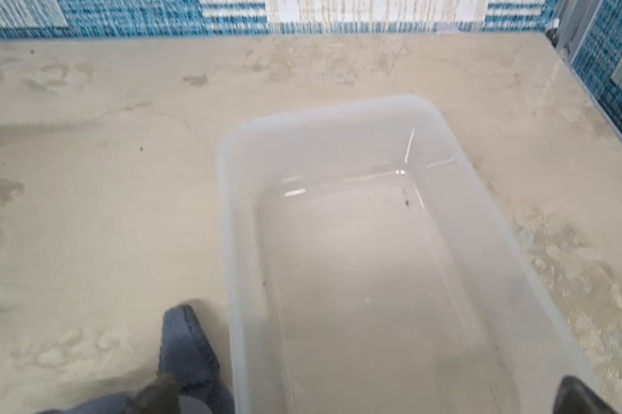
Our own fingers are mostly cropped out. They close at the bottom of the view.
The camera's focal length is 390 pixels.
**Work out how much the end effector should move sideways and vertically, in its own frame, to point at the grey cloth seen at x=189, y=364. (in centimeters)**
9.8 cm left / 8.3 cm down

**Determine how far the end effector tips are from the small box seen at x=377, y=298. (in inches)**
6.2 in

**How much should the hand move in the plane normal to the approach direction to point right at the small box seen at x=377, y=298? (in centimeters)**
0.4 cm right / 8.4 cm down

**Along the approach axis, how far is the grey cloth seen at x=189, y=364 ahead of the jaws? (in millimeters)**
83 mm

